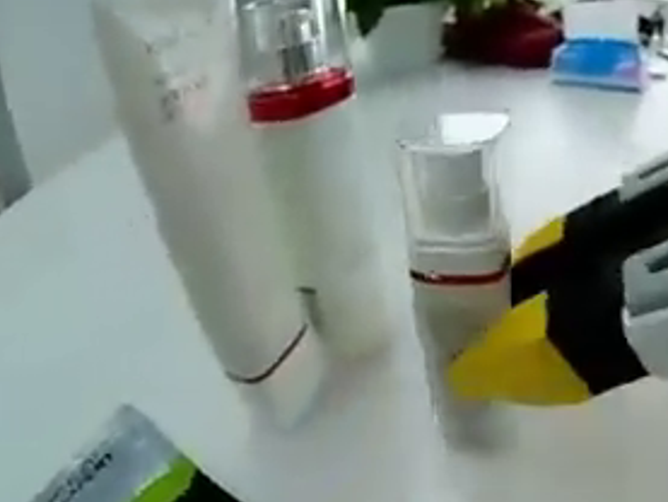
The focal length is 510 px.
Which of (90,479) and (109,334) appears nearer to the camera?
(90,479)

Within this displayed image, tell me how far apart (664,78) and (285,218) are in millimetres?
795

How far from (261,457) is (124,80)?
154 millimetres

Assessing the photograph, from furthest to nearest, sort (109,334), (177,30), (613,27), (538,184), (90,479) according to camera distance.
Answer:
(613,27)
(538,184)
(109,334)
(90,479)
(177,30)

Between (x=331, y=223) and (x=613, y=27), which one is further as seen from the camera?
(x=613, y=27)

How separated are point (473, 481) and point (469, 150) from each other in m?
0.12

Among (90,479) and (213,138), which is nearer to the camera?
(213,138)

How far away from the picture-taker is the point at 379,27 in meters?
0.82

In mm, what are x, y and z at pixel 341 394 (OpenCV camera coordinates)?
(2, 64, 226)

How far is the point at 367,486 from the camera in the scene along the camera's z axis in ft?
0.59

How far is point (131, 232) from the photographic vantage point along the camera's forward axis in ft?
1.57

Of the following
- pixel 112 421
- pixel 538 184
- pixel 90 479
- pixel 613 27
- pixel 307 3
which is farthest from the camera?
pixel 613 27

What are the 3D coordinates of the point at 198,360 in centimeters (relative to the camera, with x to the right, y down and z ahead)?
(-7.8, 5.6, 27.6)

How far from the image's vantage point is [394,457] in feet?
0.62

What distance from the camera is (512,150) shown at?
450 millimetres

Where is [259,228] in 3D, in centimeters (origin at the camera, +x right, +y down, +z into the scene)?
(-2.8, -0.9, 19.0)

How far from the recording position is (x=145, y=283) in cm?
37.5

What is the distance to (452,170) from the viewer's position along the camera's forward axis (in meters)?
0.13

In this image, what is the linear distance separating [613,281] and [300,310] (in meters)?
0.14

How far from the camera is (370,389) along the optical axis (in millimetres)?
223

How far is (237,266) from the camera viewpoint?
0.18 metres

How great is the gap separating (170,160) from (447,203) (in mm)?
88

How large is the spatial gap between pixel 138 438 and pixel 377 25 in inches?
30.11
